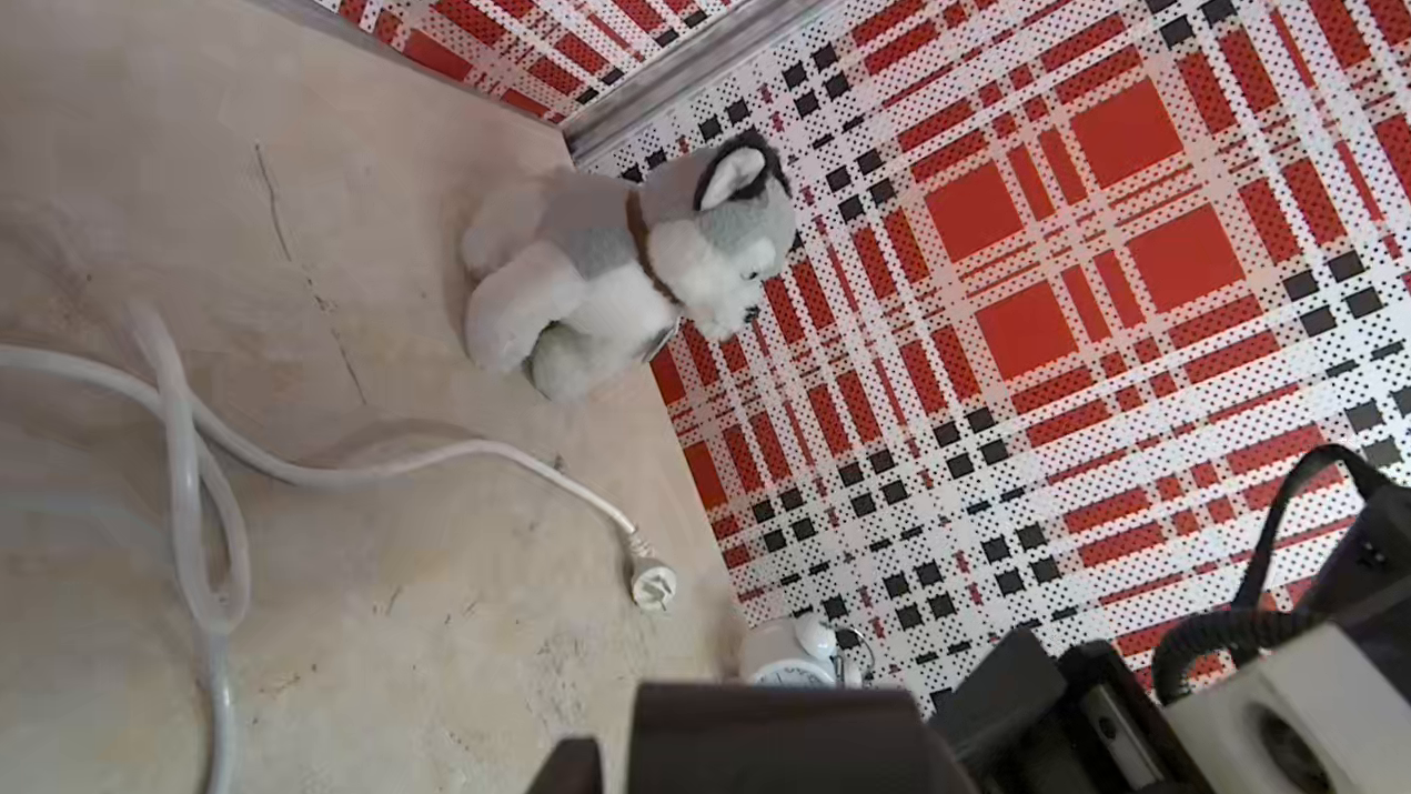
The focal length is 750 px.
How far into the scene is the husky plush located at <596, 258>, counting from the camera? Tell me briefly.
=> I'd say 49.8cm.
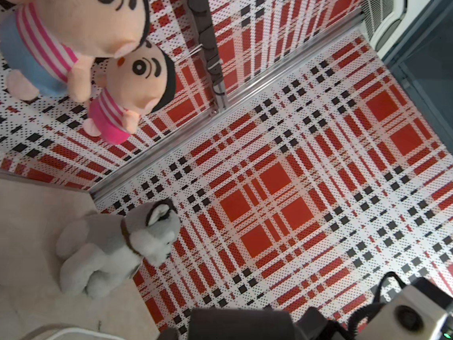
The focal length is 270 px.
How far into the scene is the husky plush located at <104, 245>, counting from the camera? Tell me briefly.
=> I'd say 50.6cm.
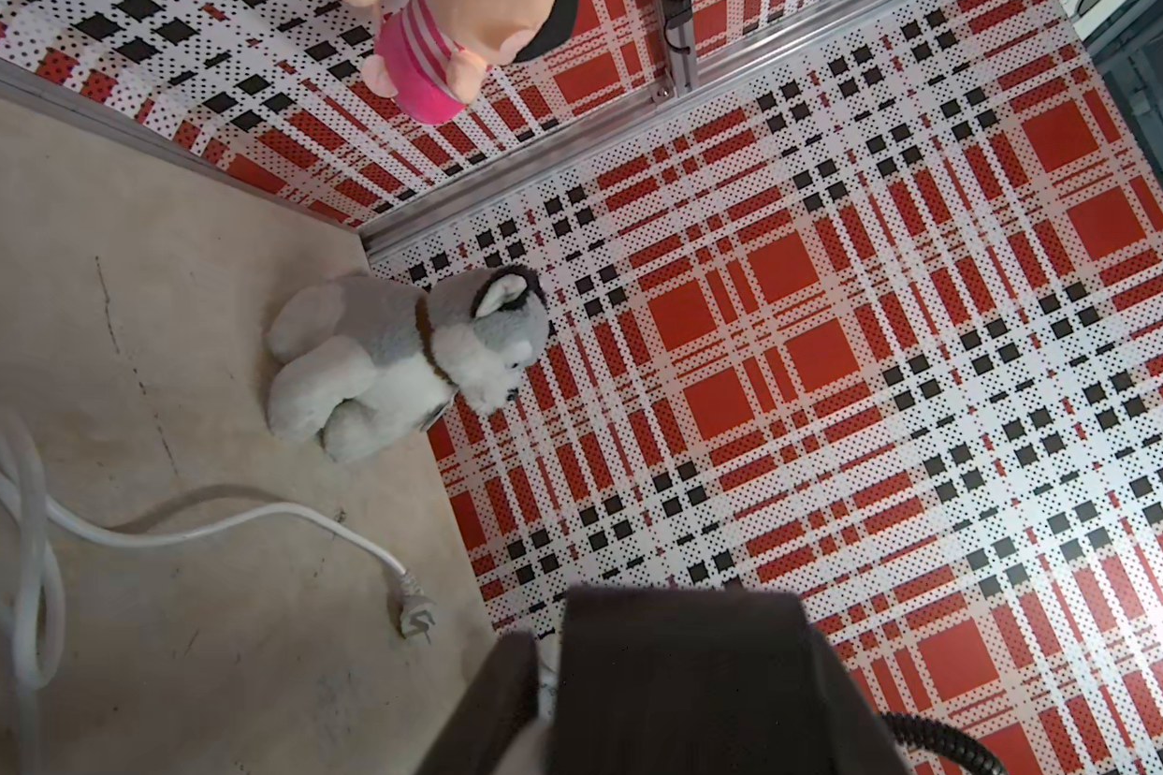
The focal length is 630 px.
How far into the scene is the husky plush located at <377, 347>, counting from the camera? Tell me briefly.
=> I'd say 53.3cm.
